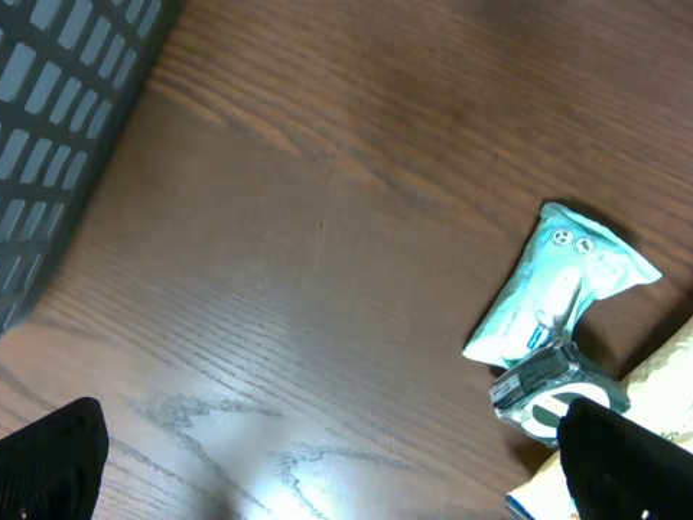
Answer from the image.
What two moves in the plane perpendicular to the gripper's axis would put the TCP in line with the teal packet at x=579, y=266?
Right: 7 in and down: 3 in
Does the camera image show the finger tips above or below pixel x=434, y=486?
Above
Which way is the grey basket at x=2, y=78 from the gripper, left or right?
Left
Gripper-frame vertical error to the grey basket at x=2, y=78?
Up: 2 in
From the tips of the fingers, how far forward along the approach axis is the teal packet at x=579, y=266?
8 in
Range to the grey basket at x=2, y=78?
8 in
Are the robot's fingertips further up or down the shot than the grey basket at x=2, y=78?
Down
